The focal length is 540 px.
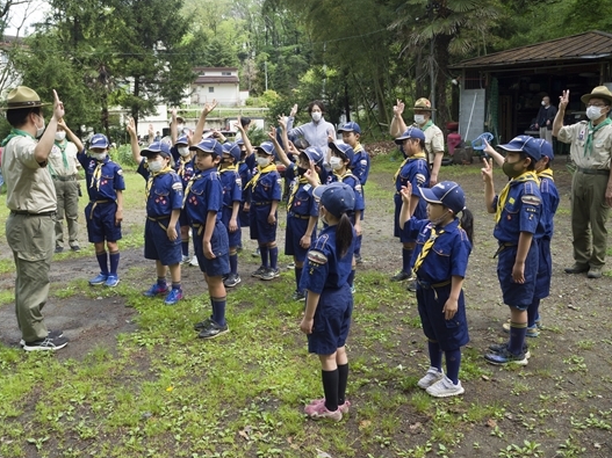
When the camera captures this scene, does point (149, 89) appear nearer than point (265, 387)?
No

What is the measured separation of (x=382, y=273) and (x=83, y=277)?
4087 millimetres

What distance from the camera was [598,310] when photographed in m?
5.93

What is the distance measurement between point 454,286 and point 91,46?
1099 inches

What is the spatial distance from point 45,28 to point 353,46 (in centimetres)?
1621

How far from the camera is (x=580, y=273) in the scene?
280 inches

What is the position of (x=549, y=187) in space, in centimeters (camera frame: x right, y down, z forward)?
(213, -37, 482)

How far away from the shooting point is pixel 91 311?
6.12 m

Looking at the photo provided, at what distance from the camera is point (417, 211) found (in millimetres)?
6591

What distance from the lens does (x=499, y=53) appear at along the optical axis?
18590 millimetres

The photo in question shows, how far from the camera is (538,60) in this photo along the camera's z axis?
16143mm

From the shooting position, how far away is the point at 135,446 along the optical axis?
365 centimetres

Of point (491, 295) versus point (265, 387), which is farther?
point (491, 295)

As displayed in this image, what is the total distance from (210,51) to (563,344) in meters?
56.6

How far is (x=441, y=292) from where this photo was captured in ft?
13.2

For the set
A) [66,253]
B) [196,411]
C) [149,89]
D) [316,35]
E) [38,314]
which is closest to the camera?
[196,411]

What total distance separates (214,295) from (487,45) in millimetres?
18869

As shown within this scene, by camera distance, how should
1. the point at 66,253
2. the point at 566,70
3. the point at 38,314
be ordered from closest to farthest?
1. the point at 38,314
2. the point at 66,253
3. the point at 566,70

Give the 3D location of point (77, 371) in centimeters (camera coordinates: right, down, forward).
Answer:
(-197, 123, 466)

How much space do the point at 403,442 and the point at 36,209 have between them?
3.67m

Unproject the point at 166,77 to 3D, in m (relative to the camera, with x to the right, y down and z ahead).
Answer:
(-7.63, -8.33, 29.44)

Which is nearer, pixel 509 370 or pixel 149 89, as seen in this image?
pixel 509 370

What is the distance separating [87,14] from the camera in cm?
2761
